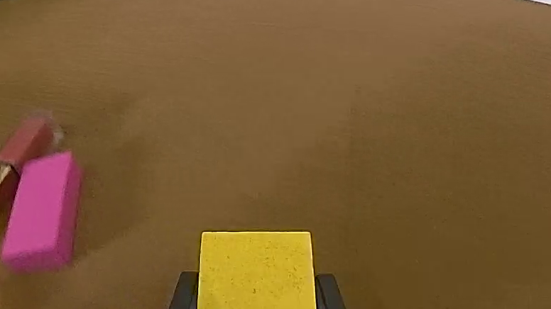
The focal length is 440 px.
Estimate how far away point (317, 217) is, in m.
0.19
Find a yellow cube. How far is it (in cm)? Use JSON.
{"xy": [257, 284], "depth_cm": 10.6}
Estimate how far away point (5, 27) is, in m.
0.40
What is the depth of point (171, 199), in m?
0.20
